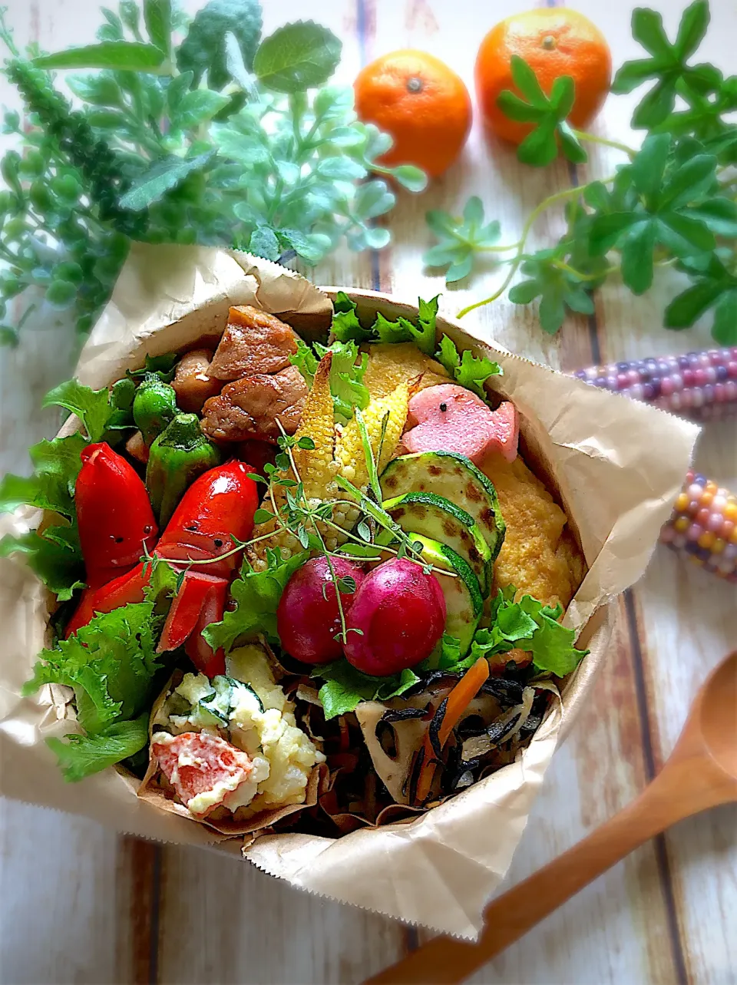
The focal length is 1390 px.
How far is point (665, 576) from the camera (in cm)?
57.0
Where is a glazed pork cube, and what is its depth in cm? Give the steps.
Location: (256, 407)
Endpoints: (202, 428), (306, 389)
Size in the image = √((306 − 202)² + (428 − 389)²) = 111 px
Real size ≈ 4.0 cm
Distance = focal length × real size / size in the image = 1390 × 4.0 / 111 = 50.1 cm
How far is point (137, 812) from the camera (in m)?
0.451
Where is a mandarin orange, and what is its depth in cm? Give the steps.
Location: (546, 61)
Endpoints: (476, 84), (608, 45)
Size in the image = √((608 − 476)² + (84 − 45)²) = 138 px
Real size ≈ 5.9 cm
Distance = focal length × real size / size in the image = 1390 × 5.9 / 138 = 59.4 cm
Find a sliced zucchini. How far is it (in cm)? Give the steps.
Location: (448, 487)
Endpoints: (393, 459), (506, 527)
Size in the image = √((506 − 393)² + (527 − 459)²) = 132 px
Real size ≈ 4.4 cm
Distance = focal length × real size / size in the image = 1390 × 4.4 / 132 = 46.3 cm
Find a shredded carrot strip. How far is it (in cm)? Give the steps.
Location: (451, 720)
Endpoints: (417, 798), (482, 657)
Size in the image = √((482 − 417)² + (798 − 657)²) = 155 px
Real size ≈ 5.0 cm
Distance = focal length × real size / size in the image = 1390 × 5.0 / 155 = 44.8 cm
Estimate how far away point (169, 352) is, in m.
0.515
